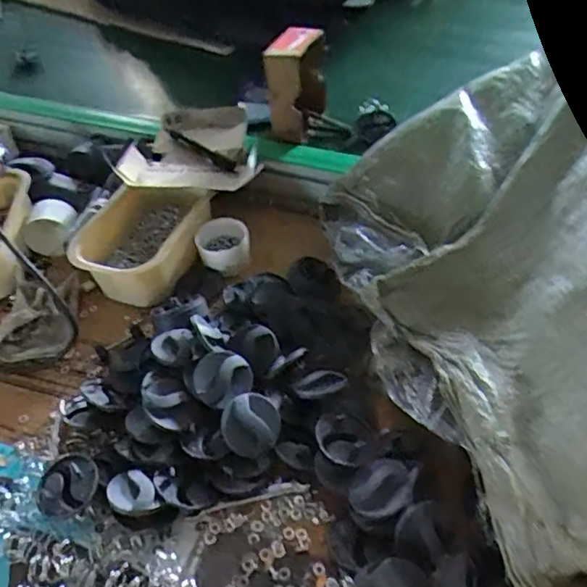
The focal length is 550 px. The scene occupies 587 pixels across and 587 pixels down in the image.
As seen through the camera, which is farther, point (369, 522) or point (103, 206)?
point (103, 206)

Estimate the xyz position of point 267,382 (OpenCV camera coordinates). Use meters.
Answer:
(-0.027, 0.090, 0.557)

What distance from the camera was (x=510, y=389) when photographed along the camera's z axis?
1.469 ft

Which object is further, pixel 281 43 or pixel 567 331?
pixel 281 43

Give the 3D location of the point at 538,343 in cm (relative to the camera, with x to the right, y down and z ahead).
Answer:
(21.1, 4.3, 46.9)

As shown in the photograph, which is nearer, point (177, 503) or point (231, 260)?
point (177, 503)

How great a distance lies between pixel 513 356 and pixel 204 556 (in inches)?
12.68

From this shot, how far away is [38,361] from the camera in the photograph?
0.647 meters

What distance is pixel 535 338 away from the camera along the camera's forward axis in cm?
47.5

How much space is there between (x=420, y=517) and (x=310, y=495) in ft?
0.363

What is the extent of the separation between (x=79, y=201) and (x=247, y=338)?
41.1cm

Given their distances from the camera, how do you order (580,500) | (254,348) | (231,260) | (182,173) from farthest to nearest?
(182,173) > (231,260) > (254,348) > (580,500)

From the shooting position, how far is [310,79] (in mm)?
761

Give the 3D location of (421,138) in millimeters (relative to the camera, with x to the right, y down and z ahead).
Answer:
(156, -190, 666)

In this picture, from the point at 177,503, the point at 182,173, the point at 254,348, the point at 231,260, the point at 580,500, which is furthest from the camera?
the point at 182,173

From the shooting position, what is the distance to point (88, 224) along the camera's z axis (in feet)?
2.396

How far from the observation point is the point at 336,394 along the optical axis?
541mm

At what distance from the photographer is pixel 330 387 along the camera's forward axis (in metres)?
0.543

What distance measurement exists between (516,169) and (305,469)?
0.375 meters

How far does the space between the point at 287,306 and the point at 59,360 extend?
27.6cm

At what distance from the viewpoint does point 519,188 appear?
1.852 feet

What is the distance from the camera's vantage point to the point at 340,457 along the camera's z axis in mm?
499

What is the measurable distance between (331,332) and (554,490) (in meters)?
0.275
